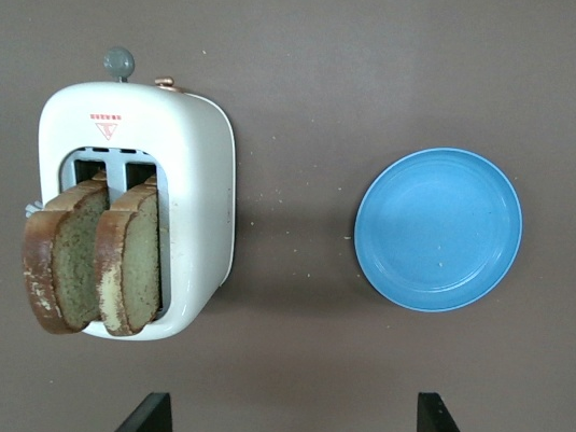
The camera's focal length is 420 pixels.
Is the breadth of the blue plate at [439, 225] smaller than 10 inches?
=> yep
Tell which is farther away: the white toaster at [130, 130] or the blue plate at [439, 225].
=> the blue plate
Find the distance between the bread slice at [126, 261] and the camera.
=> ~11.5 inches
